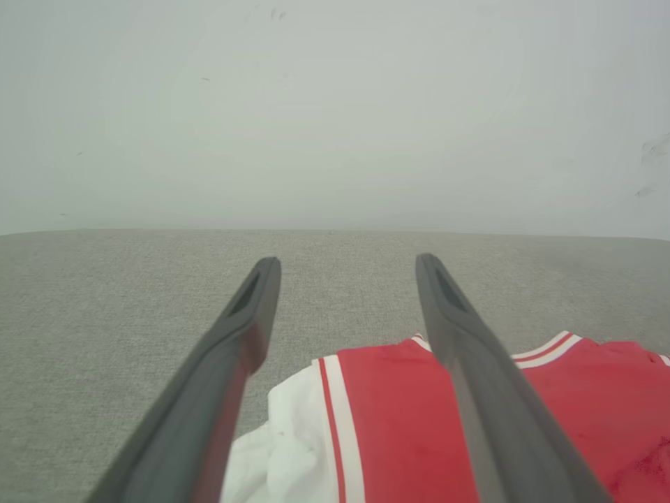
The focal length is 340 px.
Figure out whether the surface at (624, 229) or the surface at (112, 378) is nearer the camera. the surface at (112, 378)
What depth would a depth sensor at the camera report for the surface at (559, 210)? 66.3 centimeters
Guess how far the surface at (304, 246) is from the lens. 41.6 centimeters
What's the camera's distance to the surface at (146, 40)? 47.8 centimeters
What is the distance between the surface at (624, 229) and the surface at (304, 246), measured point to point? 74.1 centimeters
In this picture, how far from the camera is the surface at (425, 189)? 62.0 centimeters
